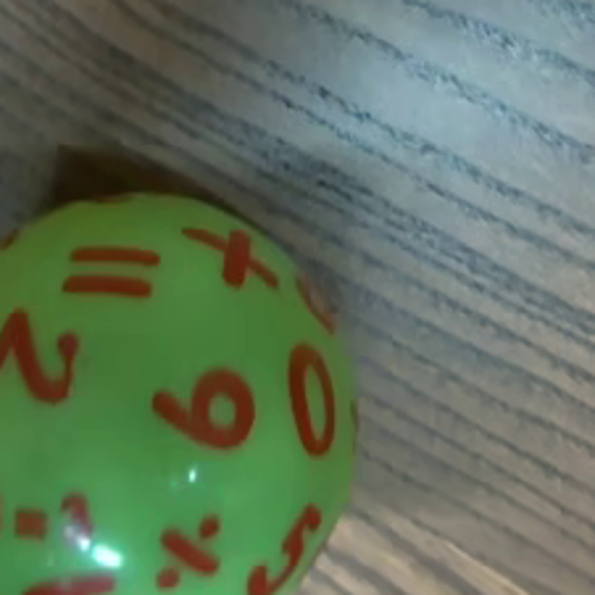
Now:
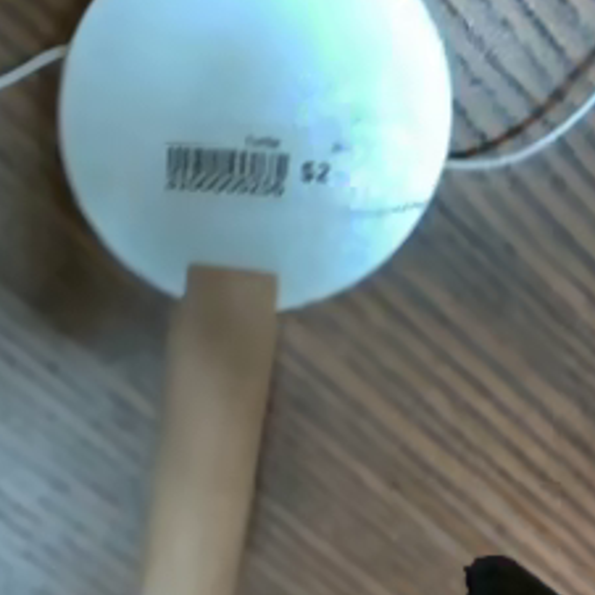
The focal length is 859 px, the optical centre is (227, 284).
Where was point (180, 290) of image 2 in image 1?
out of view
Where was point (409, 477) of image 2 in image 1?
out of view
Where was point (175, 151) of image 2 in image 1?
out of view
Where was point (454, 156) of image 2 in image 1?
out of view
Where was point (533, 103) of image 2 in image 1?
out of view
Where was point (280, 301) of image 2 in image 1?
out of view
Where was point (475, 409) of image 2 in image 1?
out of view
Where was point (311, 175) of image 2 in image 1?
out of view
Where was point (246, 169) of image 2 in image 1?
out of view
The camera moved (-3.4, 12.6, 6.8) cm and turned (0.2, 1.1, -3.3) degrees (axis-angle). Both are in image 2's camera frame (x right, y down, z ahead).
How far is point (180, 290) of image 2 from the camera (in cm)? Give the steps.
In image 1: out of view, so can't triangulate
Depth ≈ 11.3 cm
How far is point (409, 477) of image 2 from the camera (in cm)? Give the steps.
In image 1: out of view, so can't triangulate
Depth ≈ 13.6 cm
